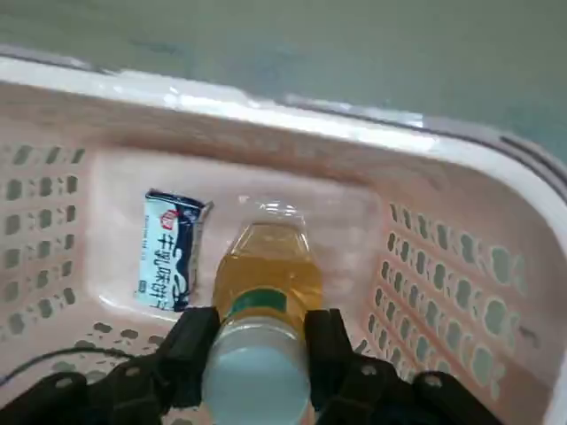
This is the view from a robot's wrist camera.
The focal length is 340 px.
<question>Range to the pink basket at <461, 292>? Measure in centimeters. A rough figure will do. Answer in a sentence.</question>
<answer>It's roughly 16 centimeters from the lens.</answer>
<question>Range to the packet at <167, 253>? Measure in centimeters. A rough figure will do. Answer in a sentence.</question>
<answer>It's roughly 26 centimeters from the lens.</answer>
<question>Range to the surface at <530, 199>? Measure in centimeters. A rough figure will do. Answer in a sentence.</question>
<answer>It's roughly 10 centimeters from the lens.</answer>
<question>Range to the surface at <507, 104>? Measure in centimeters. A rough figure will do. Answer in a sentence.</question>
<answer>It's roughly 26 centimeters from the lens.</answer>
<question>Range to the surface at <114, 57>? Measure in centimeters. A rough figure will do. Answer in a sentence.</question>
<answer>It's roughly 26 centimeters from the lens.</answer>
